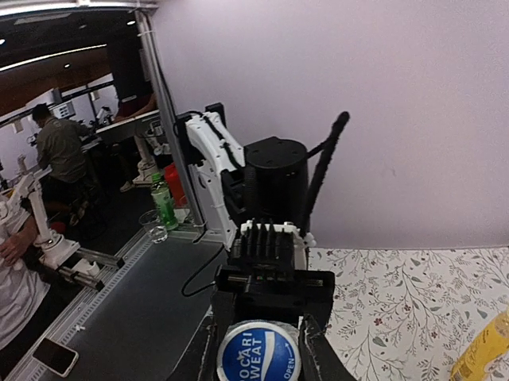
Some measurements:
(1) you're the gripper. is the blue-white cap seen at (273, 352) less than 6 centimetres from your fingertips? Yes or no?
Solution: yes
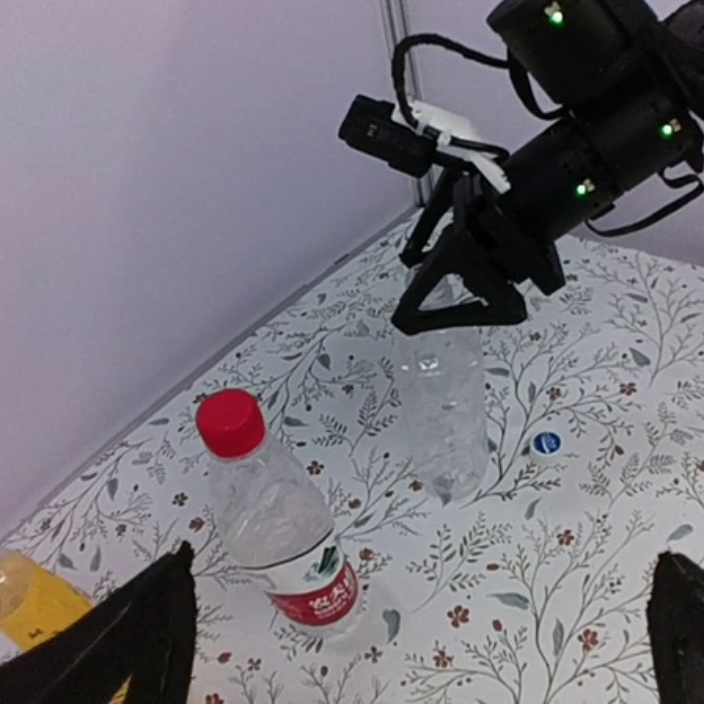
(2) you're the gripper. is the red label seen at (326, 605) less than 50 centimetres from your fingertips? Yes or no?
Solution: yes
